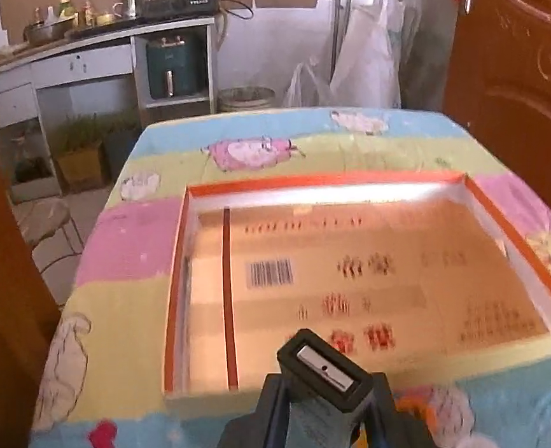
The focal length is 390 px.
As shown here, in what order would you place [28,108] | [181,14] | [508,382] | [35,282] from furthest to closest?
[28,108], [181,14], [35,282], [508,382]

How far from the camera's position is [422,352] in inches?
9.67

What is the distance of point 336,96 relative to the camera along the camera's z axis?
1.564 metres

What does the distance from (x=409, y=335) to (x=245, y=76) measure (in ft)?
6.412

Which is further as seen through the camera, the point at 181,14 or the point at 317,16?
the point at 317,16

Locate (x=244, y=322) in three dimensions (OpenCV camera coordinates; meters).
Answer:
(-0.023, 0.070, 0.273)

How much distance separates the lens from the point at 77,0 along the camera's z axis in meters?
1.667

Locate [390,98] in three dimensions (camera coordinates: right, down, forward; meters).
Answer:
(0.434, -0.507, 1.442)

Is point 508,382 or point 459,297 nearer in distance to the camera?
point 508,382

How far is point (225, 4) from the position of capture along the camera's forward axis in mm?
1772

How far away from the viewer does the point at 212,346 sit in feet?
0.846

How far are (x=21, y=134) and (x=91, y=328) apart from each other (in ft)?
6.097

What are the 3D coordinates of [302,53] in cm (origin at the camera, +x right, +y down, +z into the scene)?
(11.8, -91.8, 194.9)

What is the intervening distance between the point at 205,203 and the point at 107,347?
0.176m

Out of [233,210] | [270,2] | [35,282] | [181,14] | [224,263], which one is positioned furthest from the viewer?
[270,2]

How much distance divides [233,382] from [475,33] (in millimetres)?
1037

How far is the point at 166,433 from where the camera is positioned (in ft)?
0.669

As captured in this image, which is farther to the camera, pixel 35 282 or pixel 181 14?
pixel 181 14

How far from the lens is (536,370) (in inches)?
8.70

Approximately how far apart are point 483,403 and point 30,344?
0.319 meters

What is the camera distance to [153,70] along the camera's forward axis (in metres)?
1.612

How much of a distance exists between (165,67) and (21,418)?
5.463ft

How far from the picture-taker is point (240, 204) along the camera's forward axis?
39.1 cm
